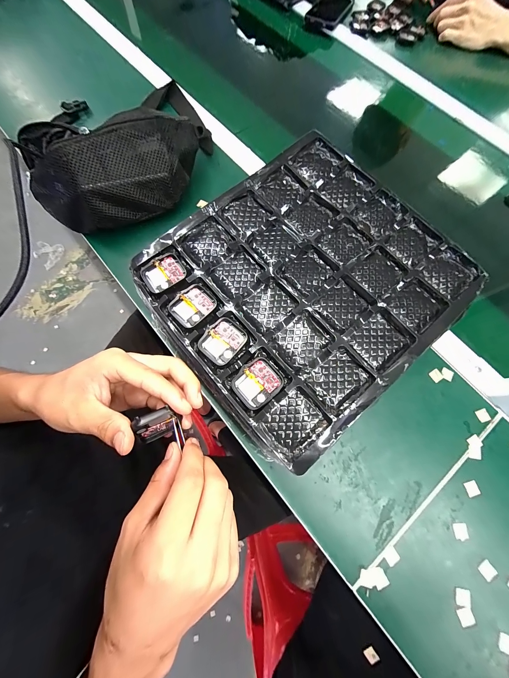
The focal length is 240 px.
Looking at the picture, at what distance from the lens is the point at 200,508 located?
0.17 meters

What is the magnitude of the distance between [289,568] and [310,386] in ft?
3.53

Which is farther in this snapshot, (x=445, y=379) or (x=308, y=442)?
(x=445, y=379)

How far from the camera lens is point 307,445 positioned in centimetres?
21.0

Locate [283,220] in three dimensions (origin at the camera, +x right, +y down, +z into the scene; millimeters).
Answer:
(34, -137, 274)

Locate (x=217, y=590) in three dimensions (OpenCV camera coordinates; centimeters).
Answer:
(-2.5, 16.8, 15.8)

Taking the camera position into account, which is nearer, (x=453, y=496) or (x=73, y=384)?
(x=73, y=384)

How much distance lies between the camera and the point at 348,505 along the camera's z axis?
293 mm

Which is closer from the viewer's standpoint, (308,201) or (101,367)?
(101,367)

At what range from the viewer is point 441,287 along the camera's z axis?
0.25m

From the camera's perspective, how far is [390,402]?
330 millimetres

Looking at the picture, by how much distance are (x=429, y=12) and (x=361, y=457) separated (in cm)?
105.4

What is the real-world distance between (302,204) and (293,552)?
1.18m

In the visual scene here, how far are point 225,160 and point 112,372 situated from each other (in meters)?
0.47

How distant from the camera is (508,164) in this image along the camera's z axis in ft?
1.52

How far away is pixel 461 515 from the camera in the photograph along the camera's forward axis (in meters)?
0.29

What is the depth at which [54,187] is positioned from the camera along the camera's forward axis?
34.1cm

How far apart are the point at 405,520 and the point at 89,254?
4.898 feet

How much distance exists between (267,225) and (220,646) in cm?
135.2

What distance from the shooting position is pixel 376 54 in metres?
0.58

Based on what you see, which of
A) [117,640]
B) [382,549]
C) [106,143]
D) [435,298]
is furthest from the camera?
[106,143]

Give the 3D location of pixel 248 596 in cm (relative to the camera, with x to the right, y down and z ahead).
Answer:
(-1.8, 83.0, 76.2)

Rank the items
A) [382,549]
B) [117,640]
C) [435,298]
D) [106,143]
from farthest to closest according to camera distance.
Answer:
[106,143] → [382,549] → [435,298] → [117,640]
